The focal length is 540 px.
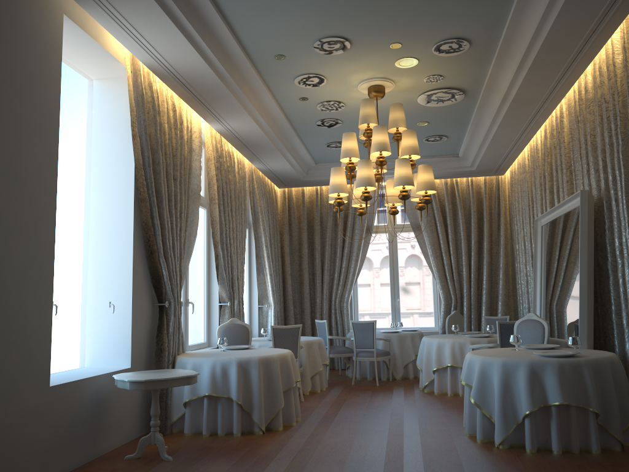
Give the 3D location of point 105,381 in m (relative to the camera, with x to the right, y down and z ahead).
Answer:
(-2.06, 1.43, 5.37)

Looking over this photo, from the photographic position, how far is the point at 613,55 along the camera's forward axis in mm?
5869

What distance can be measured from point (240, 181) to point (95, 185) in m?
3.71

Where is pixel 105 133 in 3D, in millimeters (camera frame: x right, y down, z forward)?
(-2402, -1182, 6256)

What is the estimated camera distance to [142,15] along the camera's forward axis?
5.00m

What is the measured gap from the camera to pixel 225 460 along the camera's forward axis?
4.98 metres

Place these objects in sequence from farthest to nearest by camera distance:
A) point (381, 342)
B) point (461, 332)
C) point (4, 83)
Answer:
1. point (381, 342)
2. point (461, 332)
3. point (4, 83)

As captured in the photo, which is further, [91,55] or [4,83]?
[91,55]

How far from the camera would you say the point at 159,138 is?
21.0 ft

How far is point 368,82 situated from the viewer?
718 centimetres

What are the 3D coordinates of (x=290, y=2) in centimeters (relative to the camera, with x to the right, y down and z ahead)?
(-23, -228, 531)

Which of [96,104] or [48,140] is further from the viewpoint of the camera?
[96,104]

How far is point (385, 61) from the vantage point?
6.67 m

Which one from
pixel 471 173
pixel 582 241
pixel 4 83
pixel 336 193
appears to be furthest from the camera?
pixel 471 173

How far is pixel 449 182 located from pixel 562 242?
16.2 feet

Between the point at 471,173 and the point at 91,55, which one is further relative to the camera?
the point at 471,173

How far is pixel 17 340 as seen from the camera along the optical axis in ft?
13.7

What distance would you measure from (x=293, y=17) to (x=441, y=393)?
5792mm

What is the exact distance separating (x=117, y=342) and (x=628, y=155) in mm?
5798

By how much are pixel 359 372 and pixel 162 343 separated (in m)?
4.69

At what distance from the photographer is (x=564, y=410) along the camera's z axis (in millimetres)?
5042

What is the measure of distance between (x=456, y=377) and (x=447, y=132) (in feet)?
13.6

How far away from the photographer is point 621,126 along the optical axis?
5.75 meters
